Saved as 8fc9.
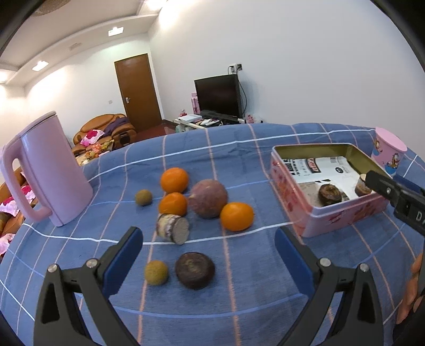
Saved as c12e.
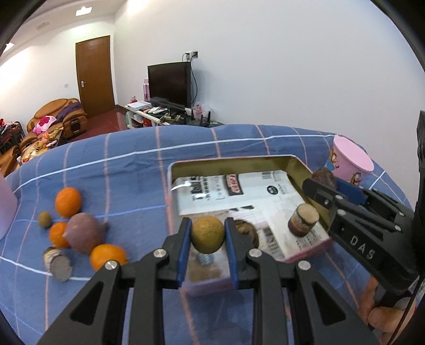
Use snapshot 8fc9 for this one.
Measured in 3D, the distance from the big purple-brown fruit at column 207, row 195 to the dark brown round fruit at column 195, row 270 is 8.7 centimetres.
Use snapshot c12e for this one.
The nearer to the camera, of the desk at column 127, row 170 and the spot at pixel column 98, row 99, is the desk at column 127, row 170.
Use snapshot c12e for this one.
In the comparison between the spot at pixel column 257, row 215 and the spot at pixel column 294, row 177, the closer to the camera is the spot at pixel column 257, row 215.
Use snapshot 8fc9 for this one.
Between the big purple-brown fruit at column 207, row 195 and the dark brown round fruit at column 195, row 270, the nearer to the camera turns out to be the dark brown round fruit.
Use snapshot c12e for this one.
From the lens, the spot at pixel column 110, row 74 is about 283.1 centimetres away.
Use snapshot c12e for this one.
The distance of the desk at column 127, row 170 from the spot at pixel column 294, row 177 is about 26.8 centimetres.
